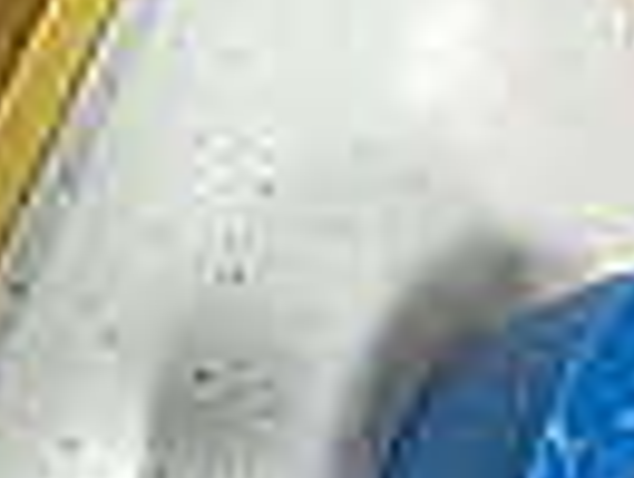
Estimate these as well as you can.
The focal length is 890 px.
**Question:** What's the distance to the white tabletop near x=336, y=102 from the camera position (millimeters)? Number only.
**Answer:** 239

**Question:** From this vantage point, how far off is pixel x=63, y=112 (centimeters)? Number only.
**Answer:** 16.9

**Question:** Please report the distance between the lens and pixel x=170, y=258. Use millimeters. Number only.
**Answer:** 205

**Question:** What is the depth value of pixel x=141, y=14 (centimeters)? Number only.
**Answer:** 19.9

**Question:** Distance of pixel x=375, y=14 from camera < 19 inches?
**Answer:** Yes.

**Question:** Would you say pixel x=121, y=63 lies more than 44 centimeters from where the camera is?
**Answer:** No.

